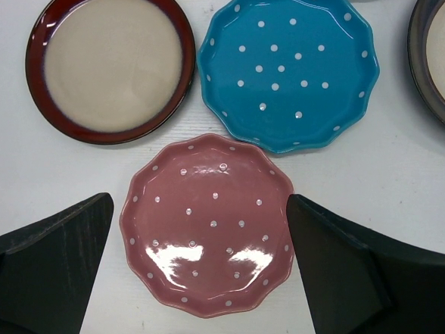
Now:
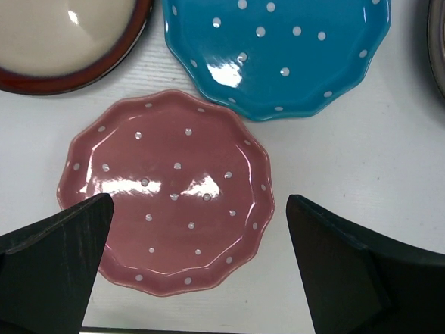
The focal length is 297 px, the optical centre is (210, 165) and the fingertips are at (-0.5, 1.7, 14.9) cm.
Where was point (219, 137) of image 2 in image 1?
[249, 169]
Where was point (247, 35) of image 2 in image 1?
[264, 90]
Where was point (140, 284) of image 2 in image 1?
[185, 305]
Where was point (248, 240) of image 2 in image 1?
[282, 262]
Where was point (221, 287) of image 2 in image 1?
[261, 313]
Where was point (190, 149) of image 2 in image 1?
[225, 181]
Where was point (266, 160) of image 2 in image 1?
[289, 186]
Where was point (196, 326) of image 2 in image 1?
out of view
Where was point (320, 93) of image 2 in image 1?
[330, 128]
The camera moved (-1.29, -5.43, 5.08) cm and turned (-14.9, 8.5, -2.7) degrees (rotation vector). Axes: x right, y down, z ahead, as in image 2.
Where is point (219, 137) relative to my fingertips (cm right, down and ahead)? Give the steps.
Same point in image 1: (249, 169)
Lens distortion: small
With the camera's turn undone = (249, 169) rotated by (14.9, -8.5, 2.7) degrees = (207, 91)
Disparity in y = 91 - 137 = -46 px
Pixels from centre = 91 - 165 = -74 px
Depth = (focal length * move down - pixels from centre * move ahead) / disparity = (297 * (-5.43) - (-74) * 5.08) / (-46) = (-1612.71 - (-375.92)) / (-46) = -1236.79 / (-46) = 26.9 cm
Right of the camera = (x - centre x) * depth / focal length = (219 - 210) * 26.9 / 297 = 0.8 cm
Down from the camera = (y - centre y) * depth / focal length = (137 - 165) * 26.9 / 297 = -2.5 cm
From the fingertips = (right, down, depth) - fingertips = (0.8, -2.5, 26.9) - (-0.5, 1.7, 14.9) = (1.3, -4.2, 12.0) cm
If I closed now, would that point be between the fingertips? no
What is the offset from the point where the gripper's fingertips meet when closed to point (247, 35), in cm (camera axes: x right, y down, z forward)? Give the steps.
Same point in image 1: (264, 90)
Lens distortion: small
With the camera's turn undone = (264, 90) rotated by (14.9, -8.5, 2.7) degrees = (228, 4)
Disparity in y = 4 - 35 = -31 px
Pixels from centre = 4 - 165 = -161 px
Depth = (focal length * move down - pixels from centre * move ahead) / disparity = (297 * (-5.43) - (-161) * 5.08) / (-31) = (-1612.71 - (-817.88)) / (-31) = -794.83 / (-31) = 25.6 cm
Right of the camera = (x - centre x) * depth / focal length = (247 - 210) * 25.6 / 297 = 3.2 cm
Down from the camera = (y - centre y) * depth / focal length = (35 - 165) * 25.6 / 297 = -11.2 cm
From the fingertips = (right, down, depth) - fingertips = (3.2, -11.2, 25.6) - (-0.5, 1.7, 14.9) = (3.7, -12.9, 10.7) cm
If I closed now, would that point be between the fingertips? no
